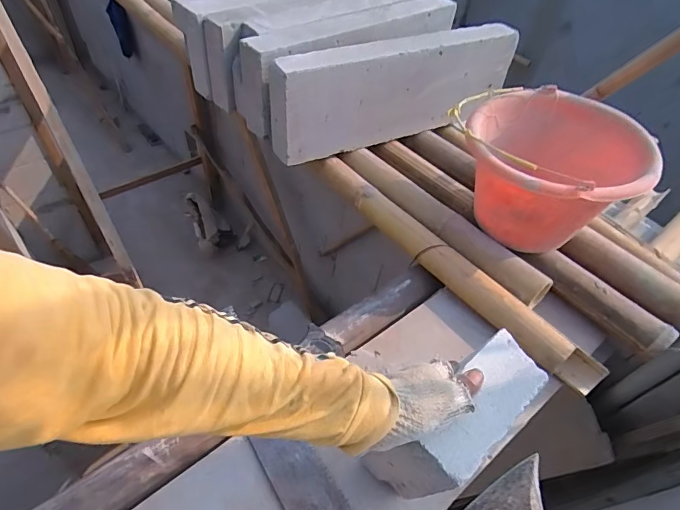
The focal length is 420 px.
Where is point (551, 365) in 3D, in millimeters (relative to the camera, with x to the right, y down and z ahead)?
(333, 174, 668)

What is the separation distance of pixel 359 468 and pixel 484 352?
0.250 m

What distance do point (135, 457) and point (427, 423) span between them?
1.352ft

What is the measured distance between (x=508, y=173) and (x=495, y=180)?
0.117 ft

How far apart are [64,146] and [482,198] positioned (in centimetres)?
164.1

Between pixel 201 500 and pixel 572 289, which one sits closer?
pixel 201 500

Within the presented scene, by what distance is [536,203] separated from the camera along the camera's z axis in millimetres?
657

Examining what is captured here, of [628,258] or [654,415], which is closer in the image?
[628,258]

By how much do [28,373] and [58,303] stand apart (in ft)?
0.128

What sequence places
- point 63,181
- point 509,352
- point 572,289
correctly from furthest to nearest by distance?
point 63,181 → point 572,289 → point 509,352

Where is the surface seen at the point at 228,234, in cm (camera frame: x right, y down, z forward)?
(-75.3, -14.0, 283.4)

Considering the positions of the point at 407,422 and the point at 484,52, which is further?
the point at 484,52

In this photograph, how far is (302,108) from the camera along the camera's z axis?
807 mm

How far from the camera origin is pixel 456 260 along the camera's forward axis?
75.0 centimetres

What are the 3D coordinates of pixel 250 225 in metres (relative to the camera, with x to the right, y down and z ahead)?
(-0.577, -0.188, 2.726)

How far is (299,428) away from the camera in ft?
1.158

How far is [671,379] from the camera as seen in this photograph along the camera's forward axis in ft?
3.752

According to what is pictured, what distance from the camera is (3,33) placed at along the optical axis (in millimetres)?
1650

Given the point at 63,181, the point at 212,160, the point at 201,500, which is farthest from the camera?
the point at 212,160

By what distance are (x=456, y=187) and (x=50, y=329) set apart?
31.67 inches

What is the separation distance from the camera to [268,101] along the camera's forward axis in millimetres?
844

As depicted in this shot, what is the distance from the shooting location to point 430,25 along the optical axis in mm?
1013

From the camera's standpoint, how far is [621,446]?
1.167 m
